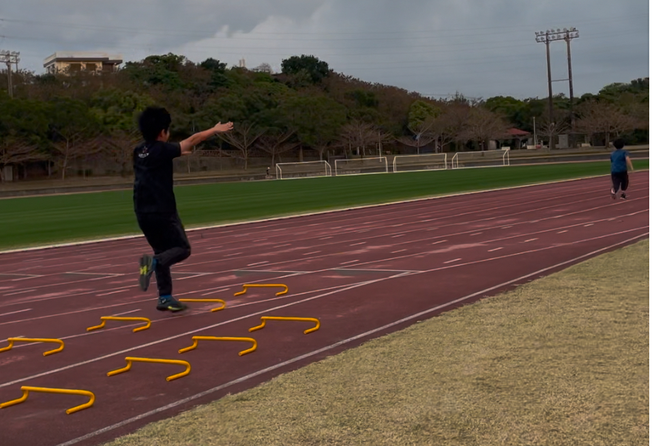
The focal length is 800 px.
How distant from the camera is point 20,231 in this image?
24.1 m

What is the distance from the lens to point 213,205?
103ft

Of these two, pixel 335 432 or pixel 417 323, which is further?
pixel 417 323

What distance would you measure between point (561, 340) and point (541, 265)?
495 centimetres

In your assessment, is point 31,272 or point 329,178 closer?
point 31,272

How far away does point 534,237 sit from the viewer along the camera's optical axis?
584 inches

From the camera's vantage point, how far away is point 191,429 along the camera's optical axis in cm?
488

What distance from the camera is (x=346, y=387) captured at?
5.59 m

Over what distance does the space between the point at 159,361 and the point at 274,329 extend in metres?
1.49

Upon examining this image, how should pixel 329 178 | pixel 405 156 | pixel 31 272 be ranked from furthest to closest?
pixel 405 156 → pixel 329 178 → pixel 31 272

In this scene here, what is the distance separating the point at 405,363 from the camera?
6.12m

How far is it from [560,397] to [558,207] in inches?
687

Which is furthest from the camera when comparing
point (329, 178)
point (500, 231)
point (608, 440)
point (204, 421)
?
point (329, 178)

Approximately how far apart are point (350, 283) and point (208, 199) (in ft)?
85.9

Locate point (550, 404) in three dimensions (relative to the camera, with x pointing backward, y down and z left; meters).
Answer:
(-4.93, 1.11, -1.37)

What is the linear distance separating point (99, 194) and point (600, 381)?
4723cm

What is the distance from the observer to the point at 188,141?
26.8 feet

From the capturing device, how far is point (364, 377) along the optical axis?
19.1 ft

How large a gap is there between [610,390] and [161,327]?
4.71 metres

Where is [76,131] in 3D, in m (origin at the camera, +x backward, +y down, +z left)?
(-69.12, -7.92, 21.60)

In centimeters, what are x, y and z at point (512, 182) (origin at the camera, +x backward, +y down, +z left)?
(-3722, -190, -860)

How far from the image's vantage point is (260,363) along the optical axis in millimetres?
6590

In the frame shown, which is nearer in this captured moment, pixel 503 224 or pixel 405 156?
pixel 503 224
